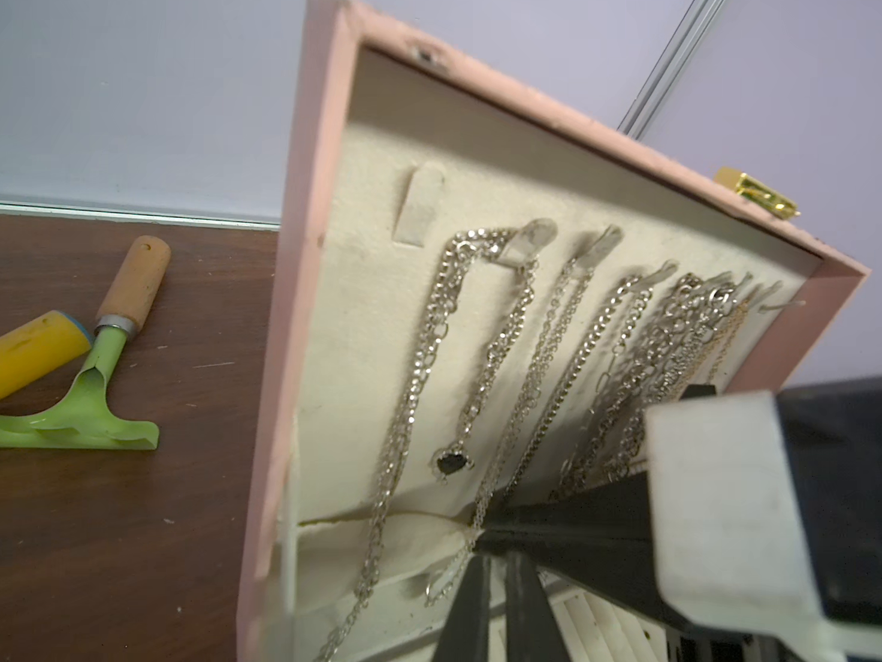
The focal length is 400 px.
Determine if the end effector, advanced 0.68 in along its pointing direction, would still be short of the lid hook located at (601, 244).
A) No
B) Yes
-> B) Yes
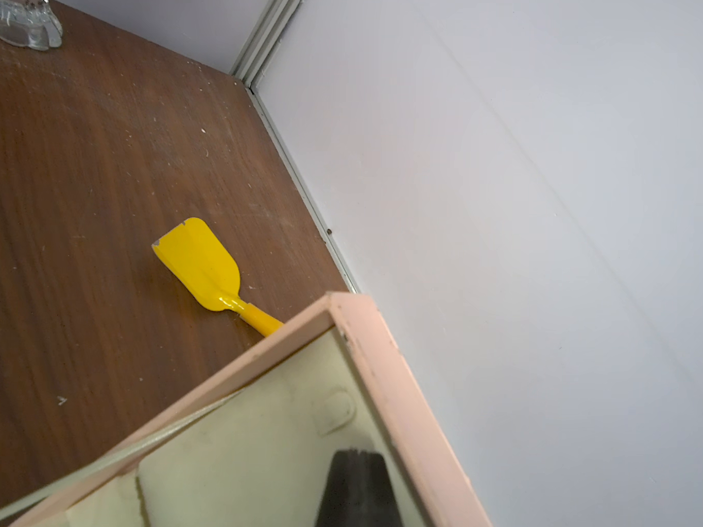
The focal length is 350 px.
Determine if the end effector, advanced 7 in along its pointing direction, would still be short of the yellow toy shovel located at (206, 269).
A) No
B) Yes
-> B) Yes
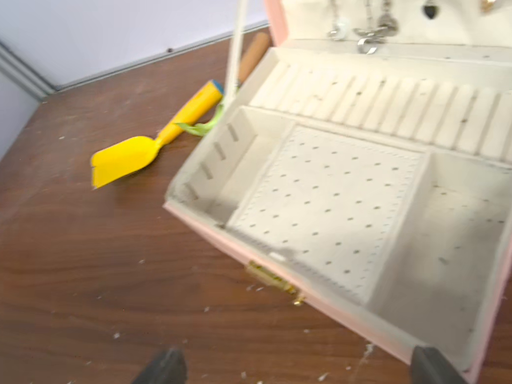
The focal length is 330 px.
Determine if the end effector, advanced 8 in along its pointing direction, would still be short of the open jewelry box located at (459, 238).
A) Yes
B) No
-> B) No
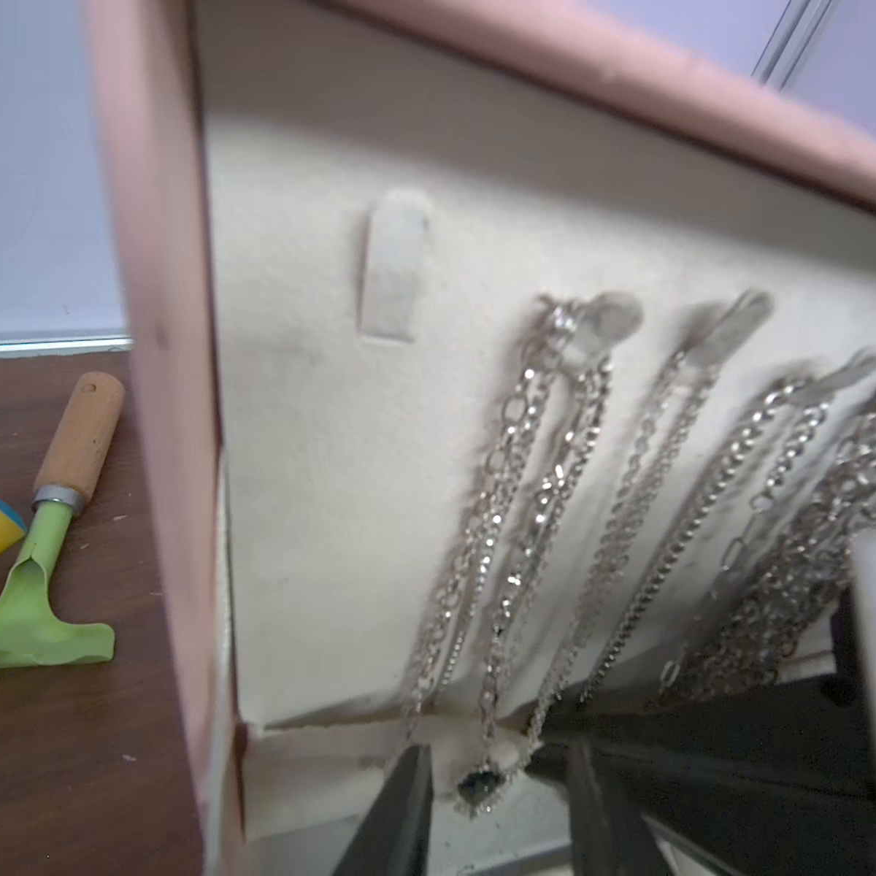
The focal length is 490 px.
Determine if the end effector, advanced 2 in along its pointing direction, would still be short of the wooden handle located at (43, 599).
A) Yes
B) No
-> A) Yes
